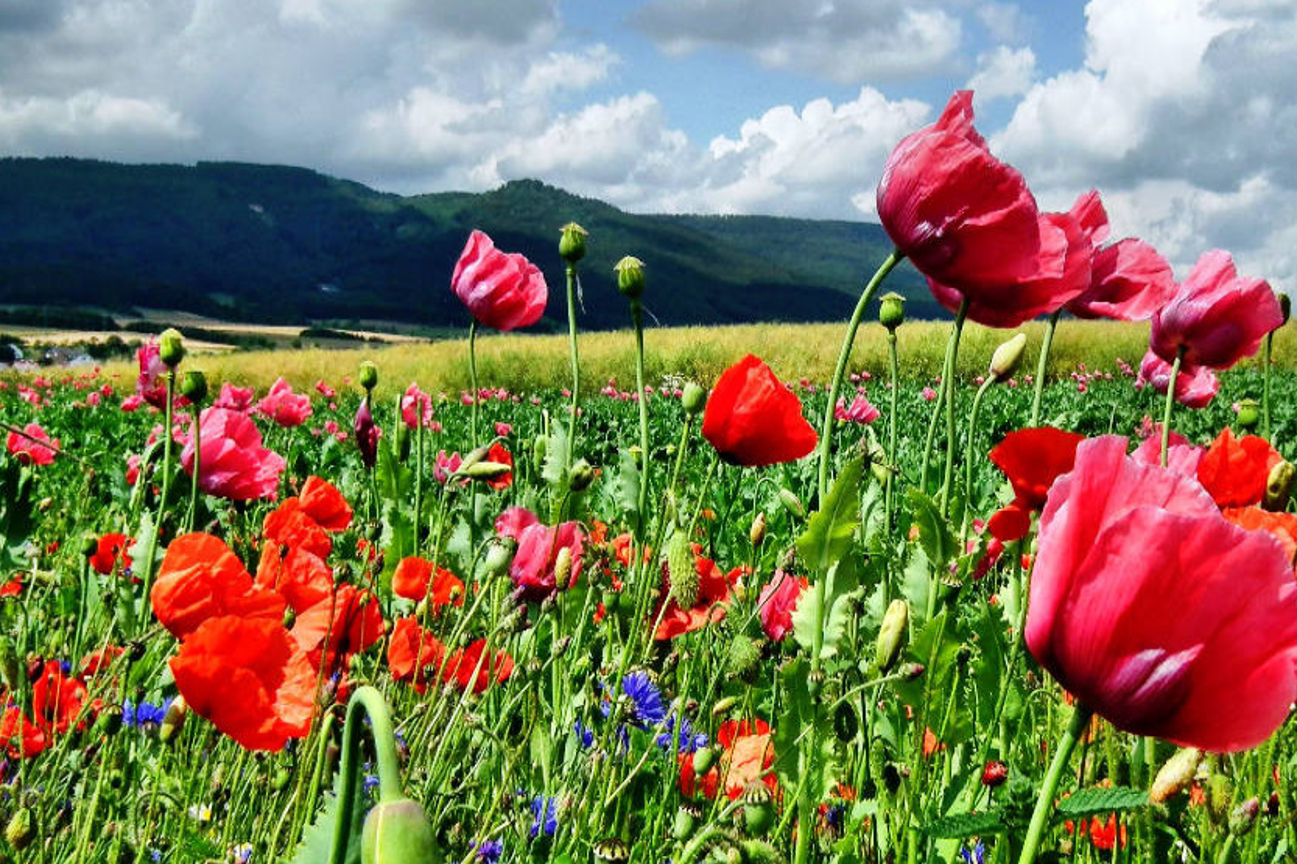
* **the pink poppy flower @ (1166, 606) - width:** 8.0cm
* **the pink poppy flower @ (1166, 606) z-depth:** 36.5cm
